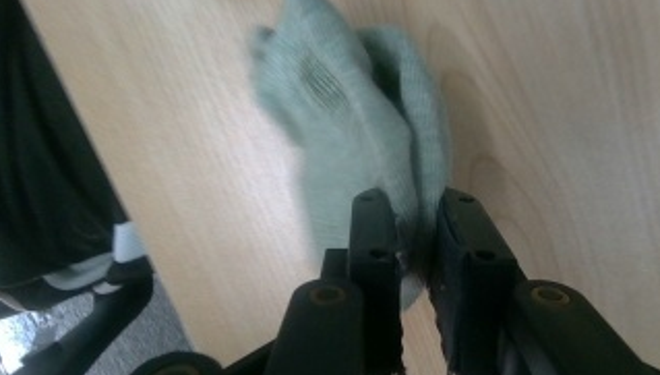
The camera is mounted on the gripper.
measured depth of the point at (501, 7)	13.8 cm
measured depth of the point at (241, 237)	16.6 cm
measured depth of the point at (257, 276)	16.8 cm
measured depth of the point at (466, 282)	7.6 cm
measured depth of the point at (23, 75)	20.9 cm
